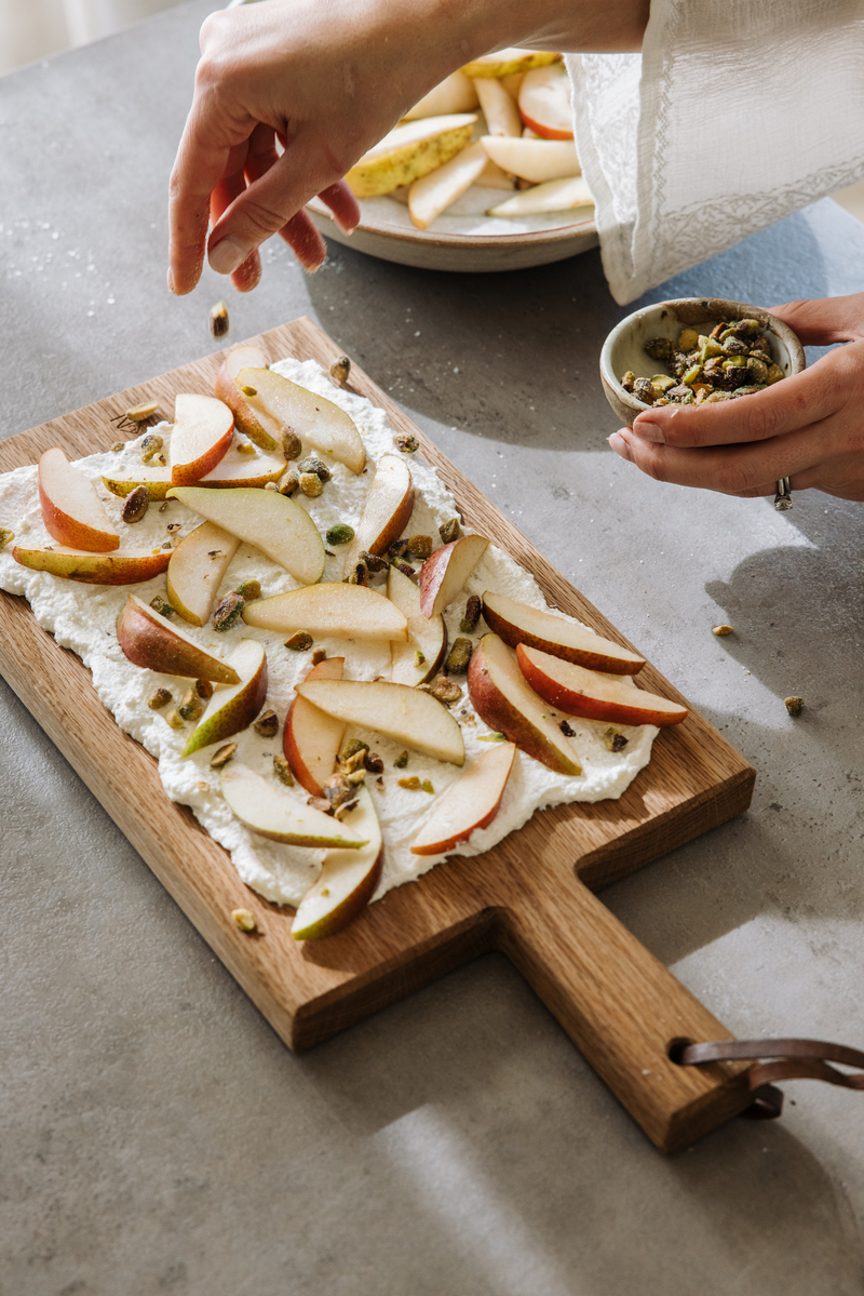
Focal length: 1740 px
Input: would the pear slice with green skin seen at (390, 713) be more than 1.1 cm across
(A) No
(B) Yes
Output: B
Input: Which is the closer of the two, the pear slice with green skin seen at (390, 713) or the plate of pear slices?
(A) the pear slice with green skin
(B) the plate of pear slices
Output: A
Input: If I'm looking through this camera, how far away is the small ceramic bowl seen at (673, 325)?
(A) 158.3 cm
(B) 90.7 cm
(C) 52.0 cm
Output: B
Input: What is the longest measurement of the pear slice with red skin seen at (595, 692)?
(A) 7.8 cm
(B) 4.9 cm
Output: A
Input: Hey, how wide's the pear slice with red skin seen at (595, 692)?
(A) 0.6 cm
(B) 3.9 cm
(C) 2.1 cm
(D) 1.1 cm
Output: C
Input: How wide should I open the fingers to get around the board handle?
(A) 4.9 cm
(B) 13.6 cm
(C) 8.1 cm
(D) 22.6 cm
Output: A
